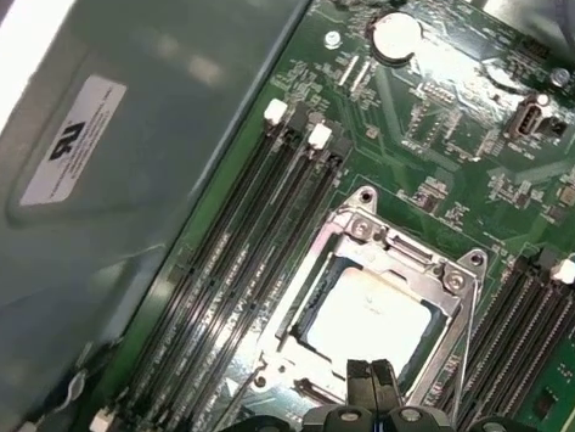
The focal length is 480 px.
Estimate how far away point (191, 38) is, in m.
0.126
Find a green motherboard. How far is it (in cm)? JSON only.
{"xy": [484, 142], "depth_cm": 21.1}
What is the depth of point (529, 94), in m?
0.210
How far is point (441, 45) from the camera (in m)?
0.210
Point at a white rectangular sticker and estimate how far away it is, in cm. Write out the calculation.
Location: (60, 169)
Edges: (41, 203), (108, 81)
Size in pixels = √((108 − 41)² + (203 − 81)²) = 139 px
Real size ≈ 3.0 cm
Depth = focal length × real size / size in pixels = 480 × 3.0 / 139 = 10.4 cm
